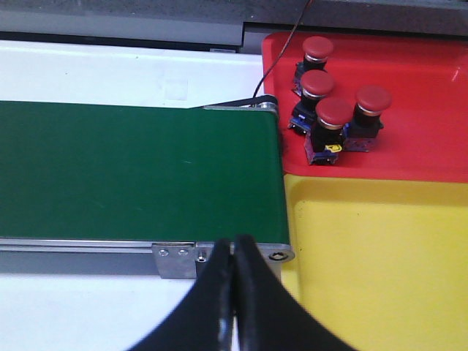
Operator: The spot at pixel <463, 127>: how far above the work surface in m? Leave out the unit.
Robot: 0.000
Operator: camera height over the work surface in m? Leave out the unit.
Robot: 0.331
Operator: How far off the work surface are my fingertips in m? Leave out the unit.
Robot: 0.219
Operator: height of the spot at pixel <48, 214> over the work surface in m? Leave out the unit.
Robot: 0.068
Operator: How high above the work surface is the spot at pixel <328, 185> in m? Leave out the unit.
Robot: 0.023
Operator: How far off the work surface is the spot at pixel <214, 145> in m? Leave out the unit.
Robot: 0.068
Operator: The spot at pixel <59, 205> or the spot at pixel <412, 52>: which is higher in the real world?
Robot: spot at pixel <59, 205>
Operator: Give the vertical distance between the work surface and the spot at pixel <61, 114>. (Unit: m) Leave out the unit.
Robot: 0.070
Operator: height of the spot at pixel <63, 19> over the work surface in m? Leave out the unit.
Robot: 0.038
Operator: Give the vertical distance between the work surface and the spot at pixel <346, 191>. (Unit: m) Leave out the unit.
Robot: 0.018
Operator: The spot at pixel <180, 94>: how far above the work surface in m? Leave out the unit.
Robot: 0.000
